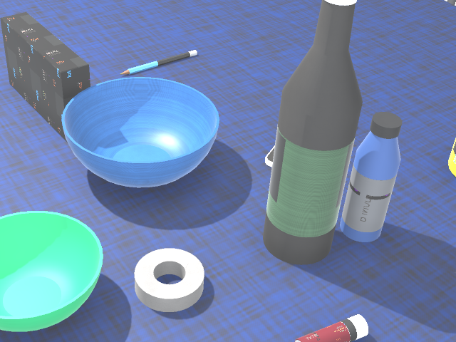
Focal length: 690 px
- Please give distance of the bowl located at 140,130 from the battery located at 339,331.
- 38.8 centimeters
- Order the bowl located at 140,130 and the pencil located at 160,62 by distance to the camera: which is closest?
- The bowl
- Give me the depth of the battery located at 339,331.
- 63.6 centimeters
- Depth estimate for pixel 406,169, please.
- 87.8 centimeters
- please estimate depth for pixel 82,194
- 79.8 centimeters
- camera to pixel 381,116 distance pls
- 69.7 centimeters
